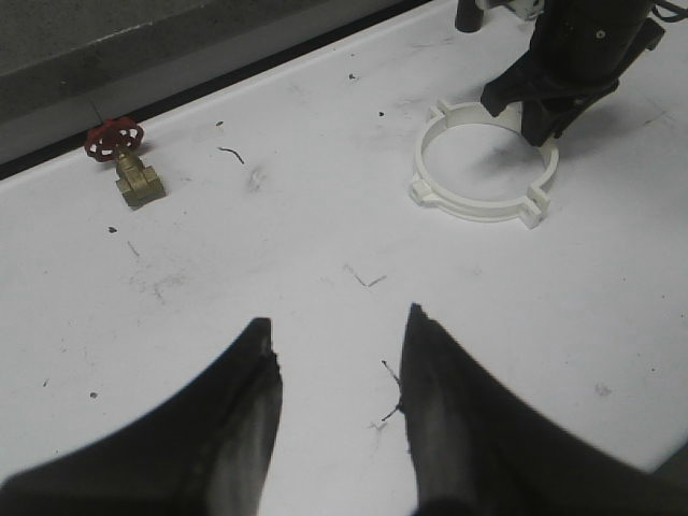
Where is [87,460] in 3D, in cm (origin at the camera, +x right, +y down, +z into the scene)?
(-3.2, 2.8, 6.5)

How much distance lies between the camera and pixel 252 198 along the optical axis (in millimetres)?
465

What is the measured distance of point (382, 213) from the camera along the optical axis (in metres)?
0.450

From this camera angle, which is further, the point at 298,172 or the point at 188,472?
the point at 298,172

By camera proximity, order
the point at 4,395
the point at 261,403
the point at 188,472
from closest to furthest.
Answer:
the point at 188,472, the point at 261,403, the point at 4,395

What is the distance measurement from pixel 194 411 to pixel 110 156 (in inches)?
17.95

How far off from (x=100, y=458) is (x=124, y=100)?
502mm

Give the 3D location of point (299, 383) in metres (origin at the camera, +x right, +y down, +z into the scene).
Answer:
(-0.032, 0.104, 0.368)

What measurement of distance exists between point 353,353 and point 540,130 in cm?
23.9

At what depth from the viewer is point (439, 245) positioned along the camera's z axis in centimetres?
43.0

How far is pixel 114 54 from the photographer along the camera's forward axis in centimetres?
46.0

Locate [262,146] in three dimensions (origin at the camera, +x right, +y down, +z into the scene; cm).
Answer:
(-7.8, -8.3, 50.0)

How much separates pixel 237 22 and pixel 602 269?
38.9 centimetres

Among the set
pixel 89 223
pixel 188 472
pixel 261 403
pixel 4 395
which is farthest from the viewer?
pixel 89 223

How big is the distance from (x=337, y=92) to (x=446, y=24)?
0.167m

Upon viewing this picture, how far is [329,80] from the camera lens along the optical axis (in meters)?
0.553

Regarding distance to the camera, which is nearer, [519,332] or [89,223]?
[519,332]

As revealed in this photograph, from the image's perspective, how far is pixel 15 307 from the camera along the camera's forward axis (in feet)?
1.339

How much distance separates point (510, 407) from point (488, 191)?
39.5cm

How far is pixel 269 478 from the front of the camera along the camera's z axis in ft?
1.090

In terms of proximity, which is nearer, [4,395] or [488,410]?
[488,410]

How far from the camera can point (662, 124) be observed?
0.499 metres

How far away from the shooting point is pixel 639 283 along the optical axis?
0.403 metres
